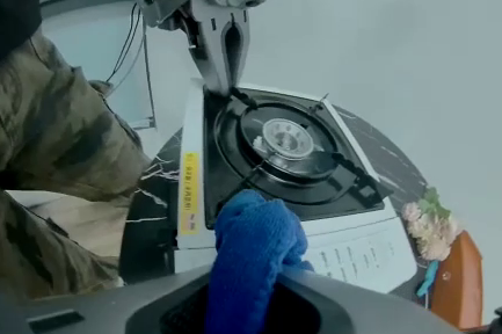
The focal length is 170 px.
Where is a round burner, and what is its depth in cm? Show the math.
Location: (288, 138)
Endpoints: (265, 125), (310, 153)
Size in pixels = sqrt((310 - 265)**2 + (153 - 125)**2) = 53 px
Real size ~ 6.7 cm
Distance = focal length * real size / size in pixels = 170 * 6.7 / 53 = 21.5 cm
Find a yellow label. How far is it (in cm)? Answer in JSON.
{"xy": [188, 227], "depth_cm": 13.0}
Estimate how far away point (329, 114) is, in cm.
27.8
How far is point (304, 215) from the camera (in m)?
0.156
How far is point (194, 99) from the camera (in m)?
0.216
